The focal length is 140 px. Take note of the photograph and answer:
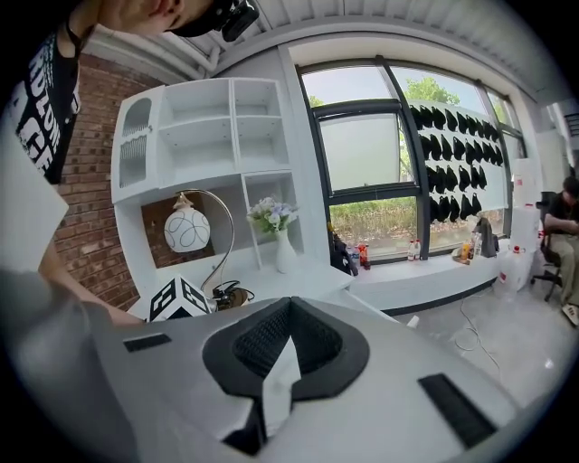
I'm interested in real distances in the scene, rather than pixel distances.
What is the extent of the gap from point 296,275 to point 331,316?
0.535m

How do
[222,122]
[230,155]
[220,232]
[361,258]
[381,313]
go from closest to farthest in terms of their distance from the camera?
1. [381,313]
2. [222,122]
3. [230,155]
4. [220,232]
5. [361,258]

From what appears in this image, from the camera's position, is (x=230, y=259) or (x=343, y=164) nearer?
(x=230, y=259)

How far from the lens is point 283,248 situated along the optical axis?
0.610m

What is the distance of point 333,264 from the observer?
108.1cm

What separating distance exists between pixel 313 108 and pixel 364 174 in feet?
2.529

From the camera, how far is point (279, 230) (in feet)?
1.924

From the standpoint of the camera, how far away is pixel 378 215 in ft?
3.896

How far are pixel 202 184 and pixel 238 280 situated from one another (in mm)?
534

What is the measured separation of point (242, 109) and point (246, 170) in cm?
60.9

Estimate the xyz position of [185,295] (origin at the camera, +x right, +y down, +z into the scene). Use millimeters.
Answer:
(-125, 77, 129)

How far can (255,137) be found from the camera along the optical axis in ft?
2.658

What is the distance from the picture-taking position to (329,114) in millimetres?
1001

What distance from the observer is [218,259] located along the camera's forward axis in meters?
0.817

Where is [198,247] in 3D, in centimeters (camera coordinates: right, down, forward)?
(-26.0, 4.8, 33.7)

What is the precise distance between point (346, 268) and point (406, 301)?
24.86 inches

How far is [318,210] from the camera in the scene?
94.2cm

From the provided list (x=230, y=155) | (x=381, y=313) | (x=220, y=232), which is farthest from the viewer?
(x=220, y=232)

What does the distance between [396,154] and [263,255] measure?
1505 millimetres

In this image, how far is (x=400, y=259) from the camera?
1101mm

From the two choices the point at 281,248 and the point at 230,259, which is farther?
the point at 230,259

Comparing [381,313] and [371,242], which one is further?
[371,242]

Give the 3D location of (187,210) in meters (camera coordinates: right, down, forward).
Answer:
(-0.290, -0.055, 0.325)
